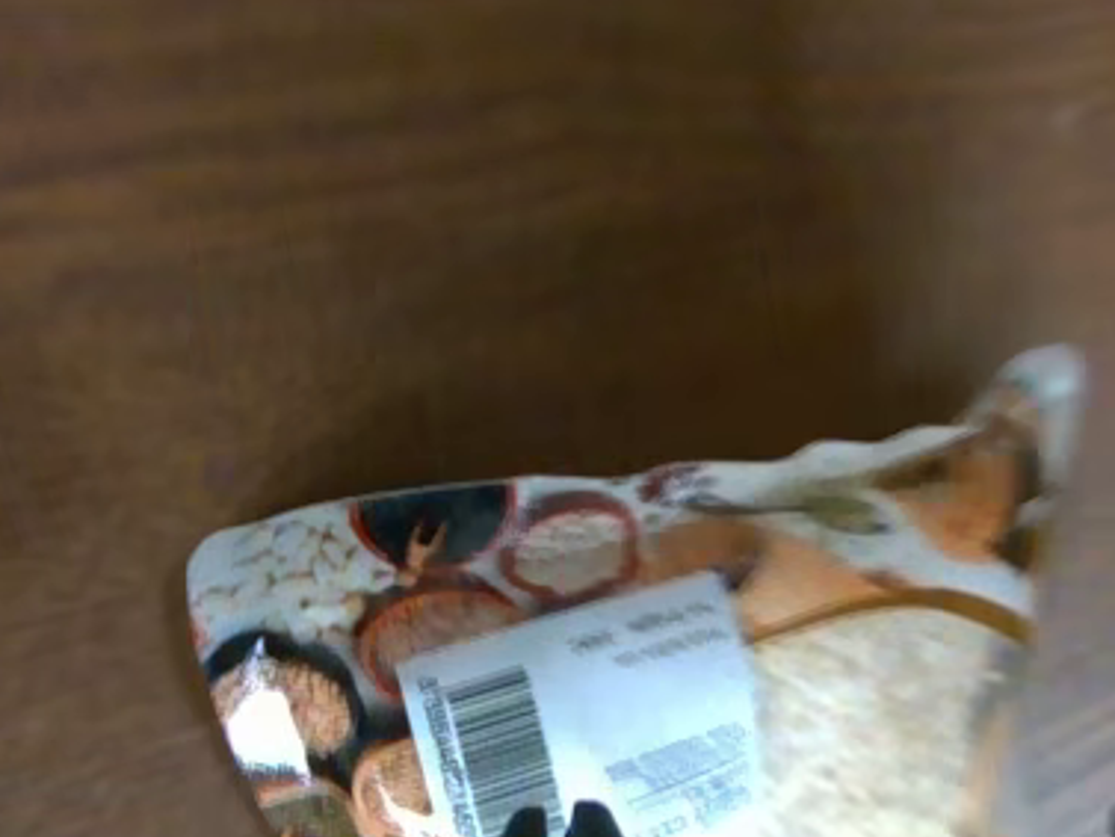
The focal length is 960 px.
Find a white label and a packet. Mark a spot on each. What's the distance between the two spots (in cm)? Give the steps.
White label: pixel (587, 705), depth: about 14.0 cm
Packet: pixel (699, 643), depth: about 14.7 cm
Offset in the image plane: about 1.9 cm
Depth offset = 14.7 - 14.0 = 0.7 cm
Distance = sqrt(offset in the image plane^2 + depth offset^2) = sqrt(1.9^2 + 0.7^2) = 2.0 cm
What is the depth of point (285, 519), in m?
0.14
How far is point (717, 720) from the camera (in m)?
0.15
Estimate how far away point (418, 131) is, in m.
0.15
